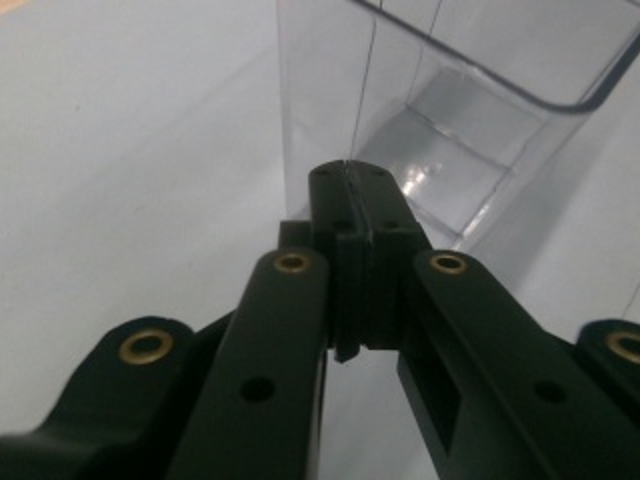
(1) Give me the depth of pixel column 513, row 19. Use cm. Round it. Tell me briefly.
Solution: Relative to the camera, pixel column 513, row 19 sits at a depth of 23cm.
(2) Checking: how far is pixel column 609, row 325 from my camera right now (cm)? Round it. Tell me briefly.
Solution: From the lens, pixel column 609, row 325 is about 7cm away.
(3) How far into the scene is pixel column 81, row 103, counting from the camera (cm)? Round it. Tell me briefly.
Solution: The estimated depth of pixel column 81, row 103 from the camera is 19cm.
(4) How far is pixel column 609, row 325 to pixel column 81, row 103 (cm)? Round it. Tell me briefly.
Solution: A string stretched from pixel column 609, row 325 to pixel column 81, row 103 would measure 20cm.
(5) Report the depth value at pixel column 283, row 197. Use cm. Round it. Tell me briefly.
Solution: From where the picture was taken, pixel column 283, row 197 is about 17cm away.
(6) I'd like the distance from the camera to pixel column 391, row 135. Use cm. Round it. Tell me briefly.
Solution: Pixel column 391, row 135 lies at roughly 19cm from the camera.
